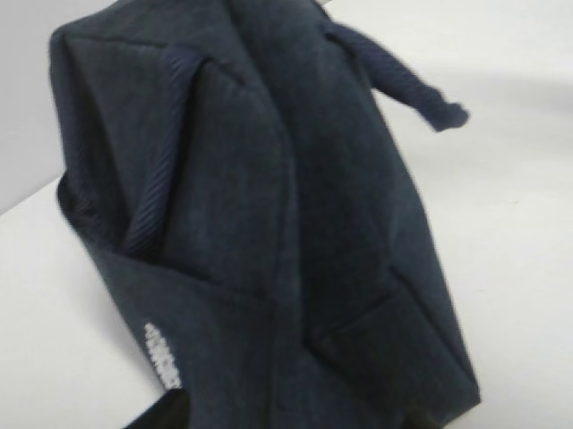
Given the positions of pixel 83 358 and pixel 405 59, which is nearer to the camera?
pixel 83 358

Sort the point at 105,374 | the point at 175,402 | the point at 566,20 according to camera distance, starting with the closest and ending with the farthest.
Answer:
the point at 175,402 → the point at 105,374 → the point at 566,20

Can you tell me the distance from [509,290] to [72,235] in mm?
367

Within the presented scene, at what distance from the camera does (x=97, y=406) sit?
27.7cm

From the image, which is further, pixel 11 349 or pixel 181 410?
pixel 11 349

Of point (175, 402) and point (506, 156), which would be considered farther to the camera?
point (506, 156)

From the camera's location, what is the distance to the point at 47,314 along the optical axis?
346mm

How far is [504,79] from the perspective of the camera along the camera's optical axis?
459mm

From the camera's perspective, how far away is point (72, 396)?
28.6 cm

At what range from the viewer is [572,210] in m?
0.312

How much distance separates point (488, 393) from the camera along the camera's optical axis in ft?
0.762

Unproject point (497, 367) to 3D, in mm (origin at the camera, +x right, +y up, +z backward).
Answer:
(114, -91, -241)

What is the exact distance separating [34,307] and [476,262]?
1.102 ft

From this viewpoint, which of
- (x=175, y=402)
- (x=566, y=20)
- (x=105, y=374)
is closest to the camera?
(x=175, y=402)

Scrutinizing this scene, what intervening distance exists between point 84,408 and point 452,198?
295 mm

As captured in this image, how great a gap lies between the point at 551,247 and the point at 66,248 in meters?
0.391

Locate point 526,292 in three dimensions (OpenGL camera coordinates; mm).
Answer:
(147, -56, -271)

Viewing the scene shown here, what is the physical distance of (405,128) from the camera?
432mm

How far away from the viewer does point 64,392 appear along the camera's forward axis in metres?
0.289

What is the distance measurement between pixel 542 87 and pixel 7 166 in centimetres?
55.0

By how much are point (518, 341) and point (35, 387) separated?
306 mm

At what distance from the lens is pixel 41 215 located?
45.1 centimetres

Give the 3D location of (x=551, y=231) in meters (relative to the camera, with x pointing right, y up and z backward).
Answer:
(0.180, -0.021, -0.302)
